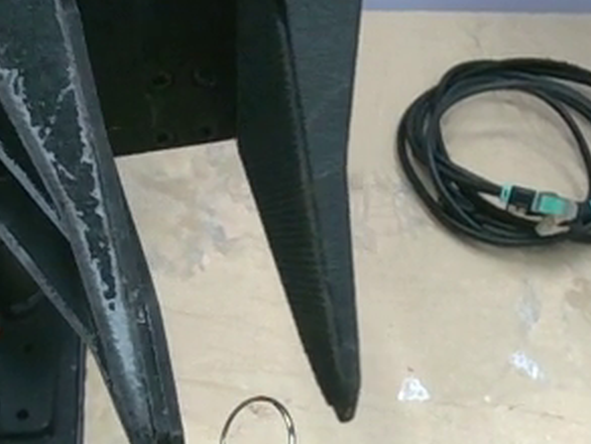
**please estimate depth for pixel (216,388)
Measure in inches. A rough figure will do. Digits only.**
19

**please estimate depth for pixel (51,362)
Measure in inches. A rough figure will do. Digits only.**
18

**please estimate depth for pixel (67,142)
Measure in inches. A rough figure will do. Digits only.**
5

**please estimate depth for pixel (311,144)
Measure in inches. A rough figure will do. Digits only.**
6

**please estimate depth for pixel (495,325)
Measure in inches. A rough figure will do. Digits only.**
20

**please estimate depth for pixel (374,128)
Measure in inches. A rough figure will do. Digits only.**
24

